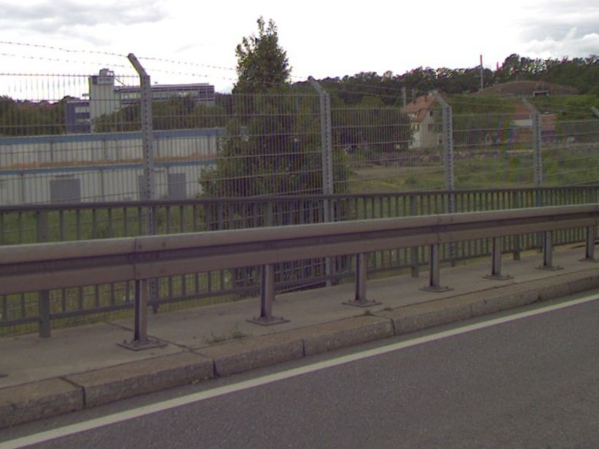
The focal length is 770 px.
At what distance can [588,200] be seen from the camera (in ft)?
36.7

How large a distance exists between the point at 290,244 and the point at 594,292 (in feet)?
14.7

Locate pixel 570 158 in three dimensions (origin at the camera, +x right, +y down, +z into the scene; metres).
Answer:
(4.34, -1.07, 13.07)

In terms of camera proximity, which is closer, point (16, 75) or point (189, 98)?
point (16, 75)

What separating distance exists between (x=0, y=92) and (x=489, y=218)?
19.3 ft

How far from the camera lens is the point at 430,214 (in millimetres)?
8300

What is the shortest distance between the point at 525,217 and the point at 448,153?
1259 millimetres

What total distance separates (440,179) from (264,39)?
336cm

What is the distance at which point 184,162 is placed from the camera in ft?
23.1

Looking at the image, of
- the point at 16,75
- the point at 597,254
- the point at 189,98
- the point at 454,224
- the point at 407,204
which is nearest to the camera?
the point at 16,75

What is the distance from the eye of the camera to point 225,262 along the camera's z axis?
618cm

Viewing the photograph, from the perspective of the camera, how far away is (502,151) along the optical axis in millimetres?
11475

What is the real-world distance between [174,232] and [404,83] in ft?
15.0

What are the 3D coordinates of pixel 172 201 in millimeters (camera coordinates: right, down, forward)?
(-1125, -193, 6672)

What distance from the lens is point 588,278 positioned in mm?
9967

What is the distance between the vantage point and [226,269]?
23.8 ft

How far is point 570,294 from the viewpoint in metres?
9.31

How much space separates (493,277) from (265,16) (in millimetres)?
4991

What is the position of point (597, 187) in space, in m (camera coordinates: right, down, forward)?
(4.76, -0.62, 13.13)

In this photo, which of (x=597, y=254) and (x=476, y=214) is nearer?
(x=476, y=214)

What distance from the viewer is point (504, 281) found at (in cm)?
912

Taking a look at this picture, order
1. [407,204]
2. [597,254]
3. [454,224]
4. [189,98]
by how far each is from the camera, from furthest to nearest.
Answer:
[597,254] > [407,204] > [454,224] > [189,98]

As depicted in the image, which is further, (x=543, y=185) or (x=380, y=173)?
(x=543, y=185)
